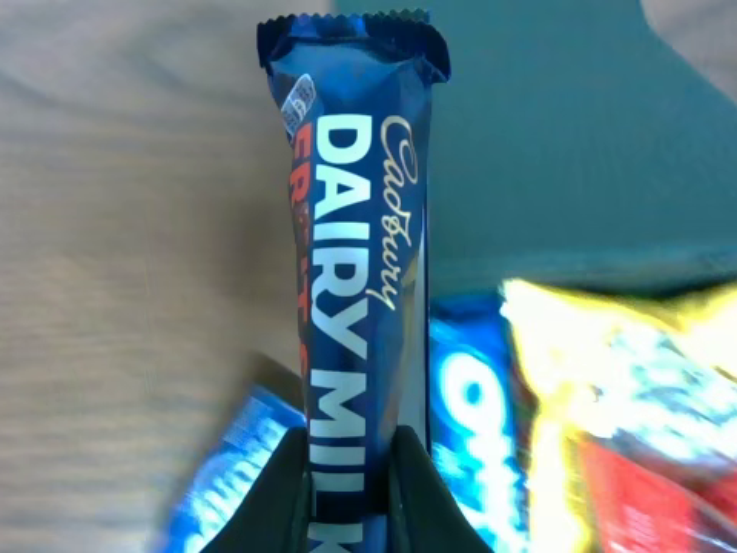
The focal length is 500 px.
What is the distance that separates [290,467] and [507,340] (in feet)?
0.472

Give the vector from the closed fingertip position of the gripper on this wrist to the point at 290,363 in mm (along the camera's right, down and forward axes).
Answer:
(-31, 7, 139)

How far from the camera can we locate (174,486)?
0.700 feet

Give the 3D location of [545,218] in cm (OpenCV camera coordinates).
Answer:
(6.5, -2.1, 18.5)

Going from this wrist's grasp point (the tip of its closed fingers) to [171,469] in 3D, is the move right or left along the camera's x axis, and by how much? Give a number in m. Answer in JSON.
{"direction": "left", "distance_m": 0.082}

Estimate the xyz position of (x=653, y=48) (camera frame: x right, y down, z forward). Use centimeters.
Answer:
(17.1, -13.7, 30.6)

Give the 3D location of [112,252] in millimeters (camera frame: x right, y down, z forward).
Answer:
(-122, -11, 231)

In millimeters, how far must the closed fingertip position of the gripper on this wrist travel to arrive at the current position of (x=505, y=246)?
109

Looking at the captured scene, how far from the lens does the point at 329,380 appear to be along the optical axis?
0.253 feet

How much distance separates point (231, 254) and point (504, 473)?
0.509 feet

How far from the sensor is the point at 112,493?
8.20 inches

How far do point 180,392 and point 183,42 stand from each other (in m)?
0.184

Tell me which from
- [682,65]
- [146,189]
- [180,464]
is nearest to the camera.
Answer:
[180,464]

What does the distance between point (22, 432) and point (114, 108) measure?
0.525 feet

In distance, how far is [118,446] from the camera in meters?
0.213

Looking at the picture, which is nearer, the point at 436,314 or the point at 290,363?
the point at 436,314

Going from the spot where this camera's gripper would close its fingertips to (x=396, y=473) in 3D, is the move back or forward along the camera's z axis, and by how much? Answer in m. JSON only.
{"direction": "back", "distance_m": 0.022}

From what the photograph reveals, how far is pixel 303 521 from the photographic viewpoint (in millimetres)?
70

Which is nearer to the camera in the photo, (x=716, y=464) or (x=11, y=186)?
(x=716, y=464)

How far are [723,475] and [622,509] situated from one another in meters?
0.053

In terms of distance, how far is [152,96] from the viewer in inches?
9.95

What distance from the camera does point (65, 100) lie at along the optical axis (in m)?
0.244

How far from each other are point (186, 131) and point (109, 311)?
98 millimetres

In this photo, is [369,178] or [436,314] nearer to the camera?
[369,178]

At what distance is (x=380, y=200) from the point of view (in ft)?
0.265

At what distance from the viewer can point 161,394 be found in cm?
22.1

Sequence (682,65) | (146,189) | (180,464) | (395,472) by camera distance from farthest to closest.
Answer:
(682,65) > (146,189) > (180,464) > (395,472)
